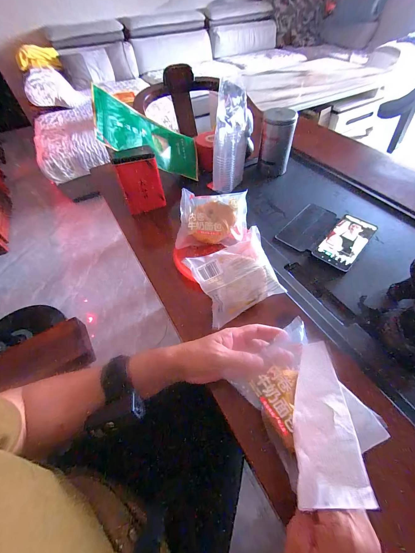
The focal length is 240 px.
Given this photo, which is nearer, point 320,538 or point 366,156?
point 320,538

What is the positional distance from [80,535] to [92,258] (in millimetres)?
1435

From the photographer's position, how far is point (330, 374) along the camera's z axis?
25.3 centimetres

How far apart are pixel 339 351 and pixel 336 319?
58 mm

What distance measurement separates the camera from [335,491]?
195 millimetres

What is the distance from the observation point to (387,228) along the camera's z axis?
1.706 feet

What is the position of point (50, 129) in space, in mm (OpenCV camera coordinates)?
(-1171, -1096, 1745)

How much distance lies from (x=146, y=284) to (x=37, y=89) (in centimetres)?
208.9

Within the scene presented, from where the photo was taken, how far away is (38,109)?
2033 mm

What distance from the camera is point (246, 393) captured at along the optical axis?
309mm

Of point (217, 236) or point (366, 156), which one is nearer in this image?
point (217, 236)

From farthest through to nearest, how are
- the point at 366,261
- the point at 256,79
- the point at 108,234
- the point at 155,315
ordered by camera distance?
1. the point at 256,79
2. the point at 108,234
3. the point at 155,315
4. the point at 366,261

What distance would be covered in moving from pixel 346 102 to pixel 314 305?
244.2cm

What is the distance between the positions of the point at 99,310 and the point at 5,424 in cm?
107.3

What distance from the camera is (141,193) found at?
0.547 meters

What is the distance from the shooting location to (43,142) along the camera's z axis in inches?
64.13

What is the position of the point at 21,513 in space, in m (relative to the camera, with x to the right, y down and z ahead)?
(-0.152, 0.194, 0.199)

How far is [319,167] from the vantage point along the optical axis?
68.5cm

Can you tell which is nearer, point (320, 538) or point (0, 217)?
point (320, 538)

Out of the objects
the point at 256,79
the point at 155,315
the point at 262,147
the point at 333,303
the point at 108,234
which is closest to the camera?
the point at 333,303

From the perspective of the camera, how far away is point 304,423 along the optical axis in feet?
0.789

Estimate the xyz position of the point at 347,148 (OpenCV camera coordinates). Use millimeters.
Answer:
(425, -390, 700)

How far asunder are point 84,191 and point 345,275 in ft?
5.921
